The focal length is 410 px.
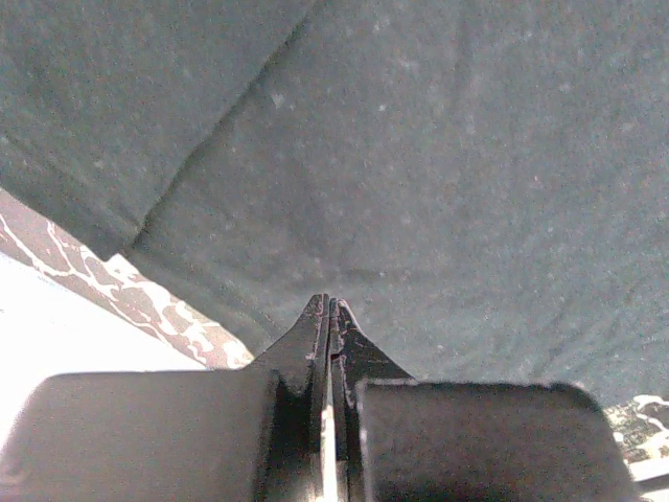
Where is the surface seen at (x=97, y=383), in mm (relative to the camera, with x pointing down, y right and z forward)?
(11, -20, 34)

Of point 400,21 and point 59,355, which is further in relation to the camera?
point 59,355

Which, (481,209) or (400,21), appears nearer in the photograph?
(400,21)

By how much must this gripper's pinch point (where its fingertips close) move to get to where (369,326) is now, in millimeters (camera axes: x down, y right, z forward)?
(14, 18, 42)

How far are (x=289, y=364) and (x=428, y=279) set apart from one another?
0.324 ft

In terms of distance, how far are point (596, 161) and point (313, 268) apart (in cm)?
10.9

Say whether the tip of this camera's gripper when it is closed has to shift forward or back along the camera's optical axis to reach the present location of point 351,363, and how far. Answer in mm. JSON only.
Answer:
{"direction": "back", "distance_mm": 62}

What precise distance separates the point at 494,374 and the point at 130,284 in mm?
183

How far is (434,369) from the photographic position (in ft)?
0.68

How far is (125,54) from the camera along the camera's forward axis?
12.2 centimetres

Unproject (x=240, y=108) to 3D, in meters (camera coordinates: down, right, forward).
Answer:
(-0.047, -0.031, 0.131)

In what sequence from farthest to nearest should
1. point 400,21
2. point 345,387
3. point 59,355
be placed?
point 59,355, point 400,21, point 345,387

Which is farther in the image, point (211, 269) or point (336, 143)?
point (211, 269)

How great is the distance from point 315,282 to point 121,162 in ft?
0.29

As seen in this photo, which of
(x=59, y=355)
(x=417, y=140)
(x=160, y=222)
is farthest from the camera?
(x=59, y=355)

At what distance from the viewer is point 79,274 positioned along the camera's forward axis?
0.18 meters

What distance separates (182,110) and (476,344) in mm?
160

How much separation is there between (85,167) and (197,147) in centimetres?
4.4

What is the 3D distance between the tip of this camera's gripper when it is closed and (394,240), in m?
0.04

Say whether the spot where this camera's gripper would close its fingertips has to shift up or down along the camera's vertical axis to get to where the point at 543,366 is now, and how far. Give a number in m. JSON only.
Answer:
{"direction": "down", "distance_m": 0.036}

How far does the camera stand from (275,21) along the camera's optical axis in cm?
11.4

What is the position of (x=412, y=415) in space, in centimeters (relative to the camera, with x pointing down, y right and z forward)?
(1.3, 0.6, 3.2)

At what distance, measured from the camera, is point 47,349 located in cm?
22.1

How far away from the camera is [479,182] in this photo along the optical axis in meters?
0.14

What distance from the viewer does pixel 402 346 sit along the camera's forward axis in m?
0.20

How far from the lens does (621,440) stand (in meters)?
0.24

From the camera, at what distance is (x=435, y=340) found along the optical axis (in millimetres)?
194
